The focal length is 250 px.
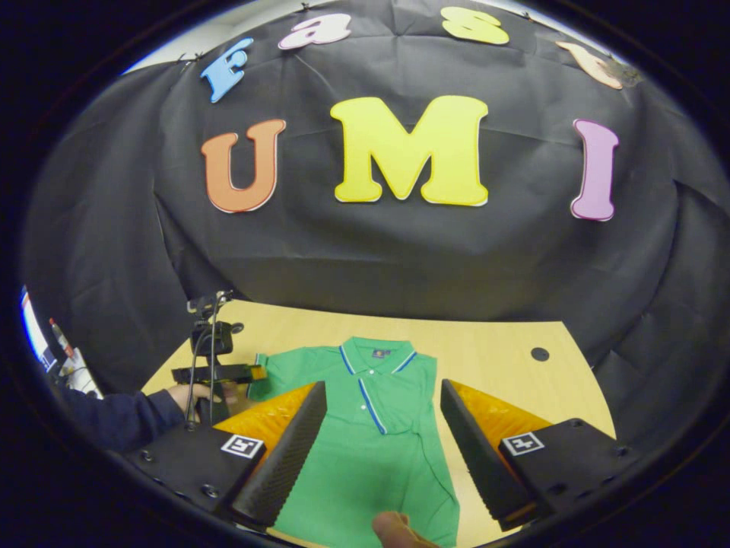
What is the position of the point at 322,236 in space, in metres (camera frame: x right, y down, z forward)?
(-0.106, -0.107, 0.601)

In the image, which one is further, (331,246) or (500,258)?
(331,246)

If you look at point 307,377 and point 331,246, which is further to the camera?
point 331,246

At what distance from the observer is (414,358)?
517 mm

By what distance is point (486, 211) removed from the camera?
18.93 inches

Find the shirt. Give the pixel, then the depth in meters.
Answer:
(379,426), 0.344 meters

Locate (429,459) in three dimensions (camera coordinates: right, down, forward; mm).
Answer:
(96, 334, 271)

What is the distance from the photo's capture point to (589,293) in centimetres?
49.0

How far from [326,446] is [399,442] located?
122 millimetres

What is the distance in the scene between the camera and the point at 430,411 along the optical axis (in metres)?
0.374

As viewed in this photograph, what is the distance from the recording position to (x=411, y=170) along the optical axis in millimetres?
483

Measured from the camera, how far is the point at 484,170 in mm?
441

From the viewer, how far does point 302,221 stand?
0.593 metres

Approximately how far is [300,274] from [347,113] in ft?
1.615

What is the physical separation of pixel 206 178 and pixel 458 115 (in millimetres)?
704

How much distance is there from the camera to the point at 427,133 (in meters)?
0.436

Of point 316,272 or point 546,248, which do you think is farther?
point 316,272

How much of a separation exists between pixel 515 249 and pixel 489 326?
256mm
